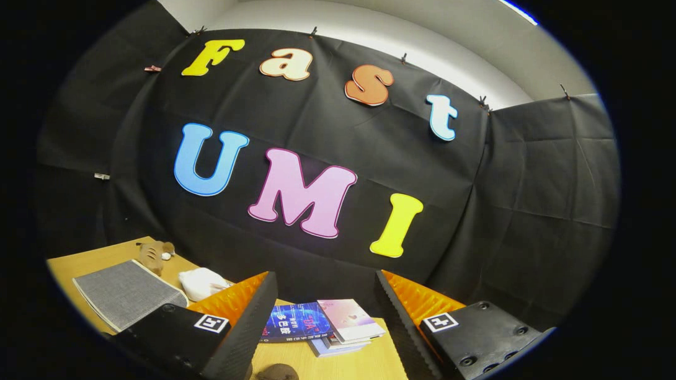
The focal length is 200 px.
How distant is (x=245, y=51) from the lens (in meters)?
0.717

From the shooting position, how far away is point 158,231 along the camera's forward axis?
26.77 inches

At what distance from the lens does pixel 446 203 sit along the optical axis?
0.869 m

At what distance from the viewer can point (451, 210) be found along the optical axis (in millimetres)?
875

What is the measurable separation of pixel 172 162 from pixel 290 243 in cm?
67.8

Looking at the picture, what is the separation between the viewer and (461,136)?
87.1 cm

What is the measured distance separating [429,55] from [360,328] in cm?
154.8

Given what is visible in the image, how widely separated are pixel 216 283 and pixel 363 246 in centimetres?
57.8

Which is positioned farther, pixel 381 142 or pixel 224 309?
pixel 381 142

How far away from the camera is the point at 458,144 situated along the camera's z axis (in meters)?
0.868

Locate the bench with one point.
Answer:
(355, 375)

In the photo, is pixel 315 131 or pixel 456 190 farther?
pixel 456 190

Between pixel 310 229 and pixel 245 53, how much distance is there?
40.47 inches

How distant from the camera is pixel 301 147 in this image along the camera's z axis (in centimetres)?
76.3

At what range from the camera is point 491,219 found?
752mm

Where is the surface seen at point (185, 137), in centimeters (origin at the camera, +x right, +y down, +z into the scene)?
(-66.8, -26.8, 68.7)

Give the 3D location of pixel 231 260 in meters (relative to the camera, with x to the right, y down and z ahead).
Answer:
(-0.442, 0.338, 0.723)

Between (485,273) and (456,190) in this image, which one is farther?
(456,190)
